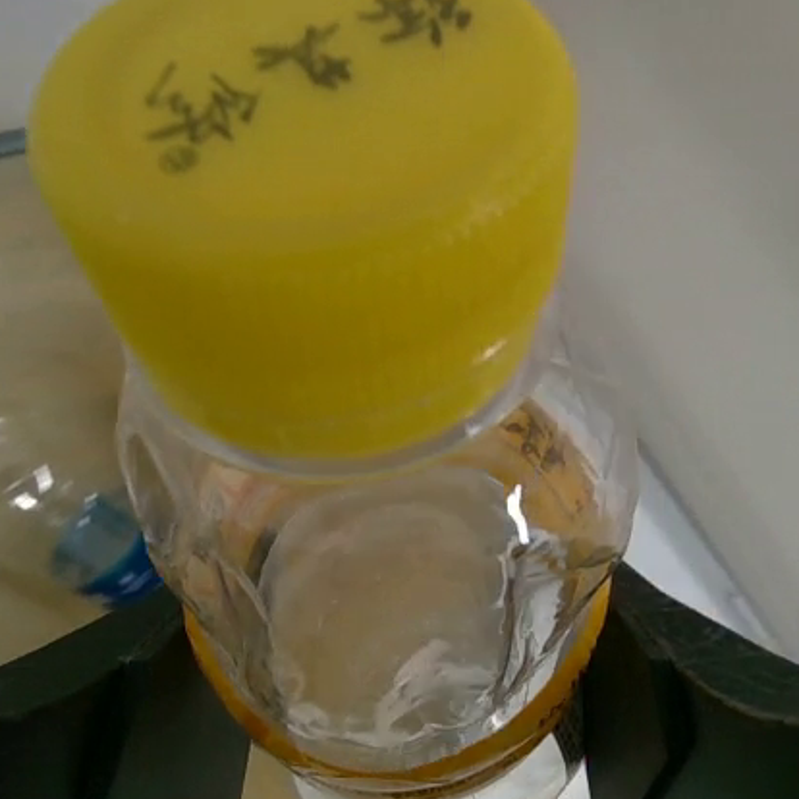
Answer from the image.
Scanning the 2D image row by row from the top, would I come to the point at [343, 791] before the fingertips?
No
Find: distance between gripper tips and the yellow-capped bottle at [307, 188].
Around 3.8 in
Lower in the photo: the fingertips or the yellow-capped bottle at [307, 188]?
The fingertips
